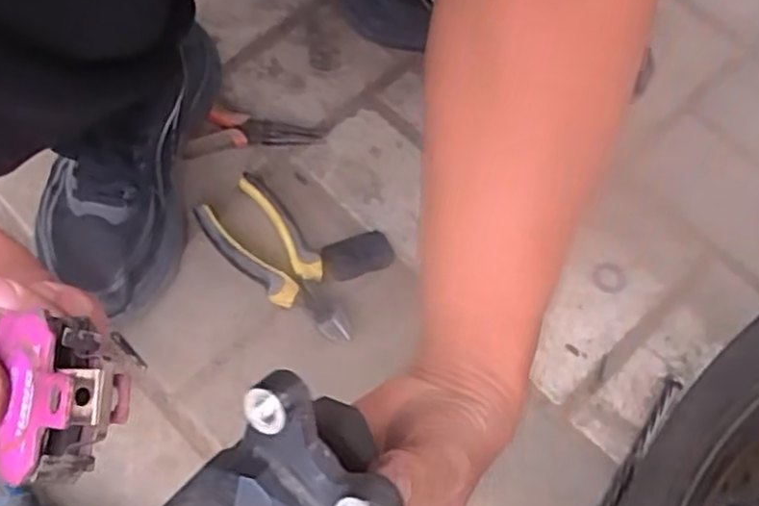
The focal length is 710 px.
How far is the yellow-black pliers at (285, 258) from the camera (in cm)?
55.2
